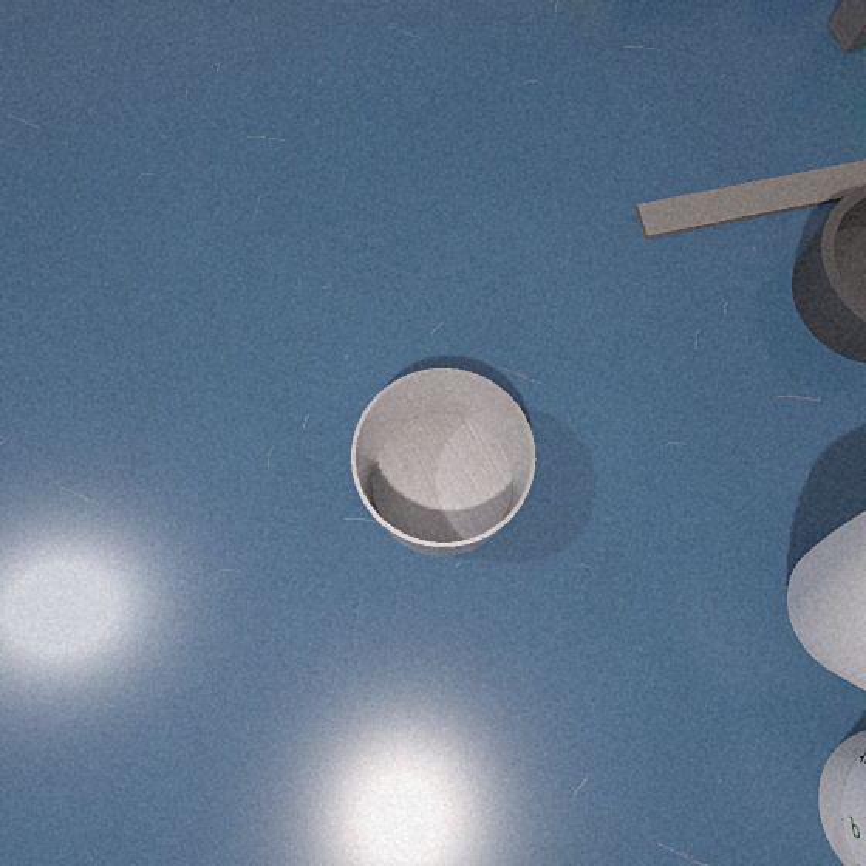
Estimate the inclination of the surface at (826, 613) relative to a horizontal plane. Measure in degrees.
81°
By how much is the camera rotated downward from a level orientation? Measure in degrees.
74°
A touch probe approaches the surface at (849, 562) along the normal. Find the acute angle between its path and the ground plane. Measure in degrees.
6°
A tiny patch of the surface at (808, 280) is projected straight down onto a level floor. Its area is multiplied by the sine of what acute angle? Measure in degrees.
6°
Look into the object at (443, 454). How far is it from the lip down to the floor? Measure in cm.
4.4 cm
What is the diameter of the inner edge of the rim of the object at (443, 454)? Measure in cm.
5.9 cm
